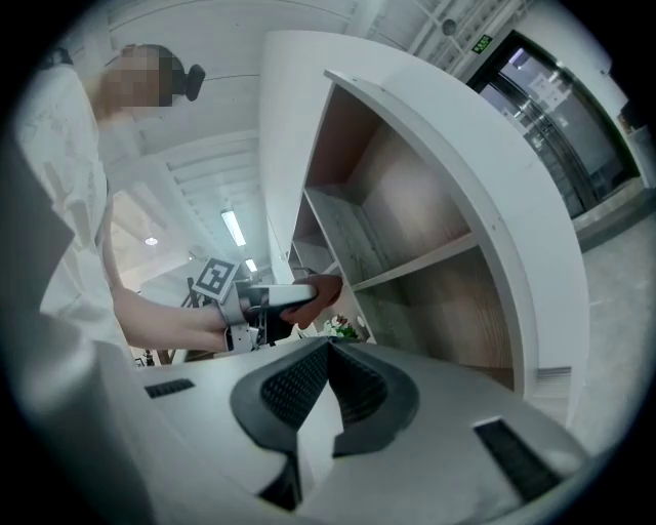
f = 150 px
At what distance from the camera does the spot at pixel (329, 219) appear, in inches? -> Around 14.4 in.
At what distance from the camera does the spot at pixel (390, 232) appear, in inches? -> Around 13.8 in.
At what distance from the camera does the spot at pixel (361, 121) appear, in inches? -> Around 9.5 in.
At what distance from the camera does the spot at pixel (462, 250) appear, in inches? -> Around 4.5 in.
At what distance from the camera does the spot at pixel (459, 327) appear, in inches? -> Around 9.6 in.
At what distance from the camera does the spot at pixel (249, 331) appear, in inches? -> Around 7.6 in.
